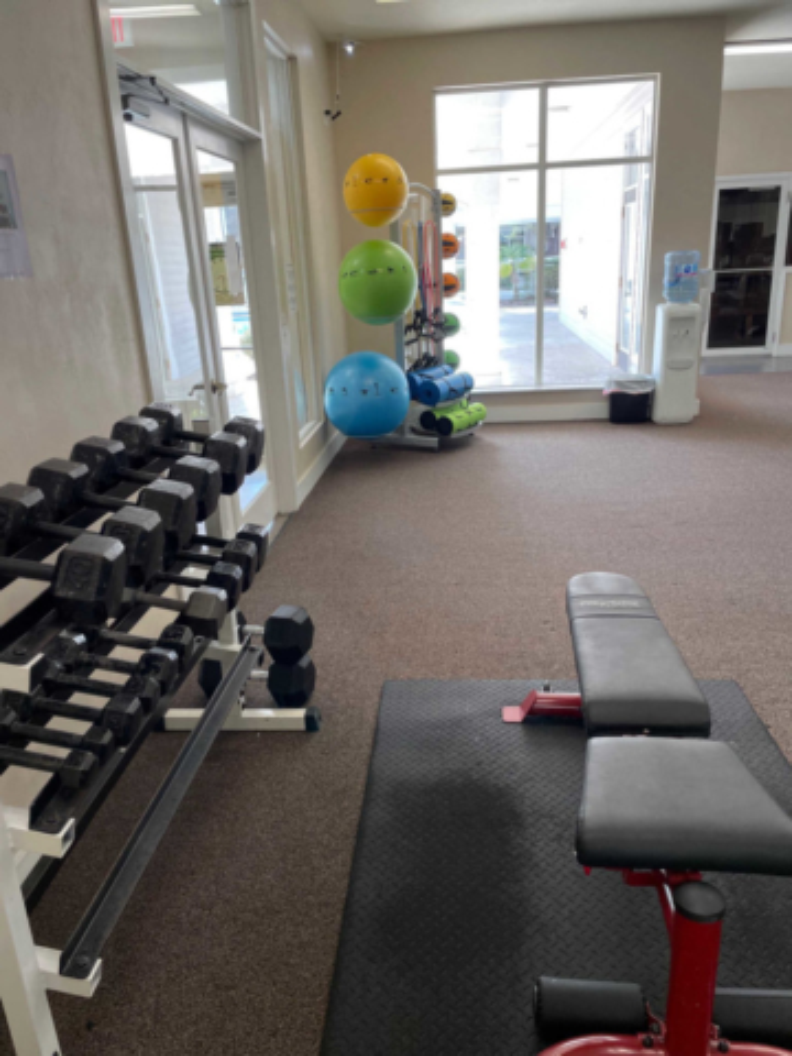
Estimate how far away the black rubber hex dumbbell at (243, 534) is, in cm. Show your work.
Opposite edges: (199, 533), (263, 566)
Physical size: about 18.7 cm
Size in the image = sqrt((263 - 199)^2 + (566 - 533)^2) = 72 px
Focal length: about 760 px
Distance = focal length * physical size / size in the image = 760 * 18.7 / 72 = 197.4 cm
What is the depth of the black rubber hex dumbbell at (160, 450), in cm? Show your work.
Opposite edges: (112, 428), (246, 465)
Physical size: about 33.9 cm
Size in the image = sqrt((246 - 112)^2 + (465 - 428)^2) = 139 px
Distance = focal length * physical size / size in the image = 760 * 33.9 / 139 = 185.4 cm
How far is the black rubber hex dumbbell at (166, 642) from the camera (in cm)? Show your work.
Opposite edges: (94, 631), (195, 657)
Physical size: about 21.1 cm
Size in the image = sqrt((195 - 94)^2 + (657 - 631)^2) = 104 px
Distance = focal length * physical size / size in the image = 760 * 21.1 / 104 = 154.2 cm
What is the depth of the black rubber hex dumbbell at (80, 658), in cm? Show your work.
Opposite edges: (45, 656), (179, 668)
Physical size: about 25.6 cm
Size in the image = sqrt((179 - 45)^2 + (668 - 656)^2) = 135 px
Distance = focal length * physical size / size in the image = 760 * 25.6 / 135 = 144.1 cm
